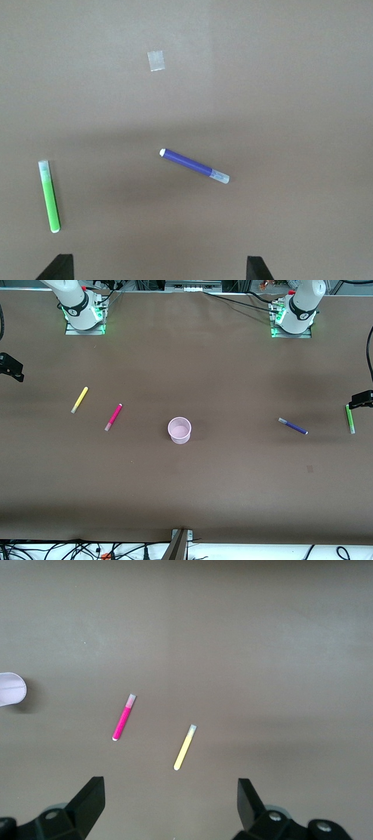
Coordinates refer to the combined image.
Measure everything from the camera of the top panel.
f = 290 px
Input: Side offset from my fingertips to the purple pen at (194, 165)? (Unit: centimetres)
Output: Right 3.5 cm.
